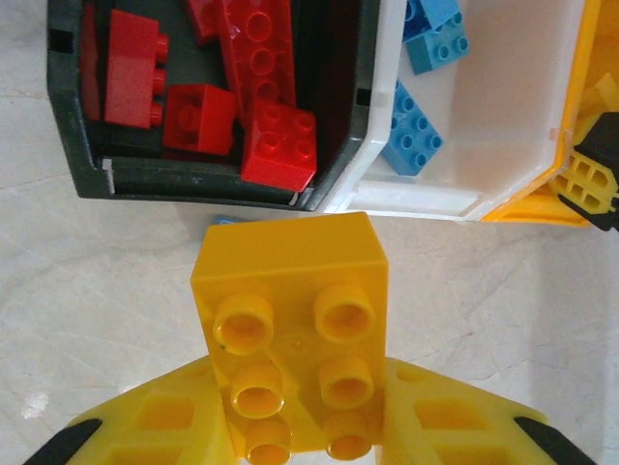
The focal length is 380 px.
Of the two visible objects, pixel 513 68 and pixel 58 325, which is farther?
pixel 513 68

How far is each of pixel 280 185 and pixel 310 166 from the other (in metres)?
0.017

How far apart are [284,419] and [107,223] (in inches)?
6.77

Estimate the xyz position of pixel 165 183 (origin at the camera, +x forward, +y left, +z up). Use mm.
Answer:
(167, 61, 22)

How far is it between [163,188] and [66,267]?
84mm

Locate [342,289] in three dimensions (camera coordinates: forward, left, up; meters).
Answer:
(0.064, -0.007, -0.009)

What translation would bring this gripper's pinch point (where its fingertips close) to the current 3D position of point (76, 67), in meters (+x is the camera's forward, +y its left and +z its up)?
(0.025, 0.072, 0.087)

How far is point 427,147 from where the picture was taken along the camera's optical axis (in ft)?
0.783

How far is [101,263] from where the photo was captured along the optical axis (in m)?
0.210

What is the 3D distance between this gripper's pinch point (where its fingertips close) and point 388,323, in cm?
20.9

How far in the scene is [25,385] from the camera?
20.7 centimetres

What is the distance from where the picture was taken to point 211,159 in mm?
188

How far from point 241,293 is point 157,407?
26 millimetres

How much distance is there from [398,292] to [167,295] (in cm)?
16.5

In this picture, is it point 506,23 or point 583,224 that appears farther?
point 583,224

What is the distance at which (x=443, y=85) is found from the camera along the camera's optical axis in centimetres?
26.8

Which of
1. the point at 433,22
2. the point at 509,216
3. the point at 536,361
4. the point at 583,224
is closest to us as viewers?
the point at 433,22

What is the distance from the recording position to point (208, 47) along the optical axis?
20.1 centimetres

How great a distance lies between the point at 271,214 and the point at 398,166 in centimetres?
9.0

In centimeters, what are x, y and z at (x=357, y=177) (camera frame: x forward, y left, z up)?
(18.9, -2.7, 2.8)

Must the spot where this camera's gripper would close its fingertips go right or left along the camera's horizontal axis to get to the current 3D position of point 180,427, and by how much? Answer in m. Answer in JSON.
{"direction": "left", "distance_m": 0.023}

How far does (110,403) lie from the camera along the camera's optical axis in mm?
68

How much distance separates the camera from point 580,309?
1.223 feet

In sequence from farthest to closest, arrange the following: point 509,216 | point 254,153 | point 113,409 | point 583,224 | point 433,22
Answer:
point 583,224 > point 509,216 > point 433,22 > point 254,153 > point 113,409

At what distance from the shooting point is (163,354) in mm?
232

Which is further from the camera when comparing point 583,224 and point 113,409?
point 583,224

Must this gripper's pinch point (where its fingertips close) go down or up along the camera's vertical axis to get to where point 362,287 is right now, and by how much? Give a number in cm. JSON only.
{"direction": "up", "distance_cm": 2.6}
